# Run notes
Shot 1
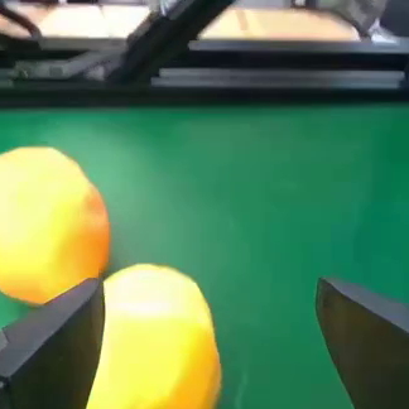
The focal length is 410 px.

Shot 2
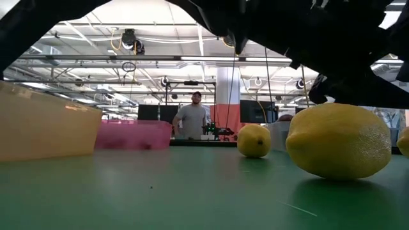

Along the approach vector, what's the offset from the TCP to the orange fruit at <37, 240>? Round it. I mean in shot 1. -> 4 centimeters along the approach axis.
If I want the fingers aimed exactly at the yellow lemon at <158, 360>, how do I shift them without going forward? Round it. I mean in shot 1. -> 1 centimeter to the left and 2 centimeters down, then it's aligned.
